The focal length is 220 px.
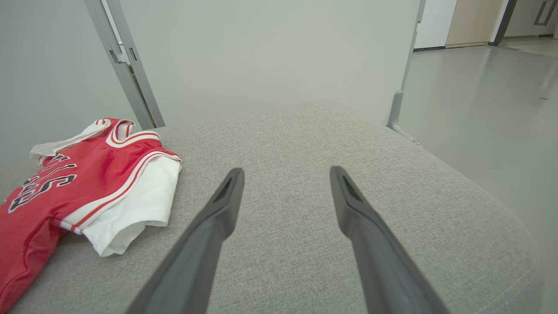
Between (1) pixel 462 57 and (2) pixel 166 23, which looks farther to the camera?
(1) pixel 462 57

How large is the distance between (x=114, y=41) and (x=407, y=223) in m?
0.81

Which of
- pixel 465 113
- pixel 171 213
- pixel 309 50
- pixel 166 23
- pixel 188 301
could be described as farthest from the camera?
pixel 465 113

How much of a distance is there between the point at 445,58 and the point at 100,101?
409.6 cm

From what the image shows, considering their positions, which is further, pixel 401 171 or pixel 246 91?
pixel 246 91

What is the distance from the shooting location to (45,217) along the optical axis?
0.20m

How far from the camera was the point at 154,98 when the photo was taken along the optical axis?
699mm

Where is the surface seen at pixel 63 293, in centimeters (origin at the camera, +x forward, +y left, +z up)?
(17.8, 19.0, -12.2)

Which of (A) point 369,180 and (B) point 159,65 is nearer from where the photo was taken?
(A) point 369,180

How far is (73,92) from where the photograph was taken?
2.051 feet

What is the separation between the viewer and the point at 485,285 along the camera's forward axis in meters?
0.18

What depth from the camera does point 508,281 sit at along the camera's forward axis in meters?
0.19

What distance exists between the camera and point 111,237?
200mm

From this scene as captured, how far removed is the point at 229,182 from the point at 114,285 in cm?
18.3

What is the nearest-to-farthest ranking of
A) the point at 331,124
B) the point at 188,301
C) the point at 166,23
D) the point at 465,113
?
1. the point at 188,301
2. the point at 331,124
3. the point at 166,23
4. the point at 465,113

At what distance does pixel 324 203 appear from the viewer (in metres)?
0.25

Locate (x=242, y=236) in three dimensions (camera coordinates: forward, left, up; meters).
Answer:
(0.221, 0.037, -0.082)

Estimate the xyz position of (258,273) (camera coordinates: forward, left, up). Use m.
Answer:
(0.193, 0.017, -0.105)

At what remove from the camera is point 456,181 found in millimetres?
286

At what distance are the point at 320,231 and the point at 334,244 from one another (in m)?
0.02

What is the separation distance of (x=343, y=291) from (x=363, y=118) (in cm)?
36.4

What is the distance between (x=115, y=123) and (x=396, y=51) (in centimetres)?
98.3

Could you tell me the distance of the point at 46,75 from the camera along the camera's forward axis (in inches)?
22.89
